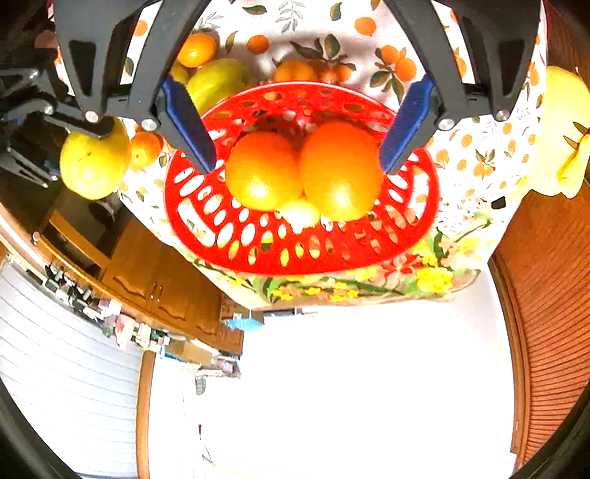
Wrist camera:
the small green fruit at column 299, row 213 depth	26.0cm
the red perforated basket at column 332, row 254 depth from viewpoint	29.2cm
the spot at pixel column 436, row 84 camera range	4.9cm
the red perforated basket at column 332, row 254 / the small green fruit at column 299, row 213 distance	7.3cm
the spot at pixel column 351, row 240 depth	28.0cm
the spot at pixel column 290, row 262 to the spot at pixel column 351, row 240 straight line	8.4cm
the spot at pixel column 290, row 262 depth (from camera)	29.8cm
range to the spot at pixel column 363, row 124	18.0cm
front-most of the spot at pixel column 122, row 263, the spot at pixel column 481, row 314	The spot at pixel column 122, row 263
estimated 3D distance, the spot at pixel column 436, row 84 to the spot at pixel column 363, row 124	14.1cm
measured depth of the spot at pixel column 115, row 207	115.9cm
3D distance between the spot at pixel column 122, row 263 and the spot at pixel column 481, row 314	282.0cm
